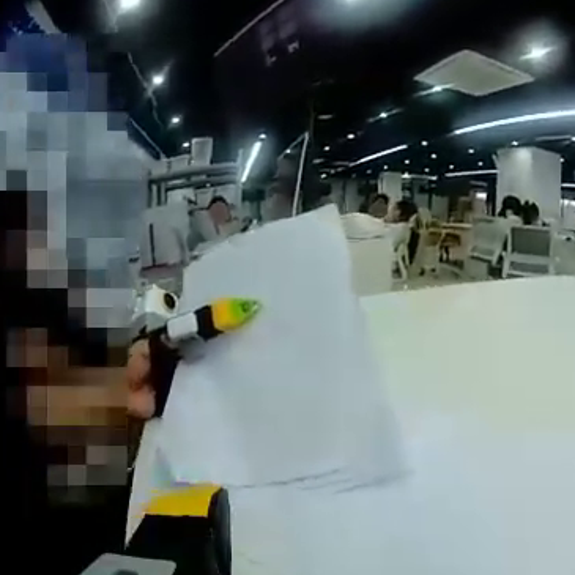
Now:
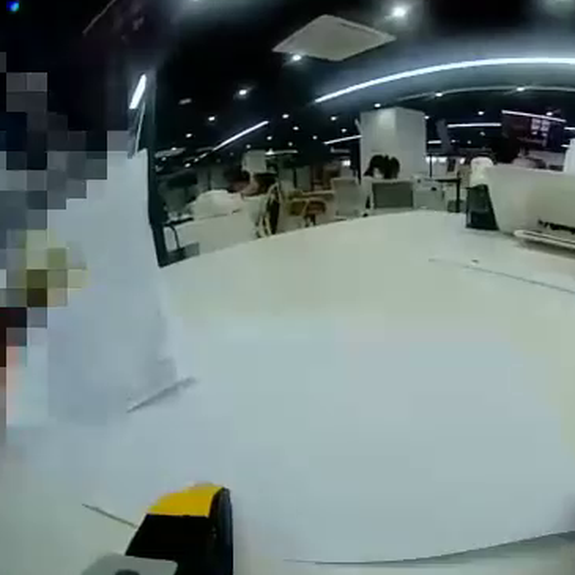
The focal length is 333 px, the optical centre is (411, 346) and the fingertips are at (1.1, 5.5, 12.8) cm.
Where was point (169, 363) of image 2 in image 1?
[390, 453]
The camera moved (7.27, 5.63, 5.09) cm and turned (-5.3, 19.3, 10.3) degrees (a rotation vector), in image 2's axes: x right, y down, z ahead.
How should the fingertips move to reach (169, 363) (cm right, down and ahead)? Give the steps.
Same point in image 1: (390, 453)
Lens distortion: too large to triangulate
Depth ≈ 17.8 cm
Right of the camera ≈ -16.1 cm
Down from the camera ≈ 1.1 cm
Offset = (right, down, depth) - fingertips = (-16.1, 1.1, 17.8) - (1.1, 5.5, 12.8) = (-17.2, -4.4, 5.0) cm
If I closed now, would that point be between the fingertips? no
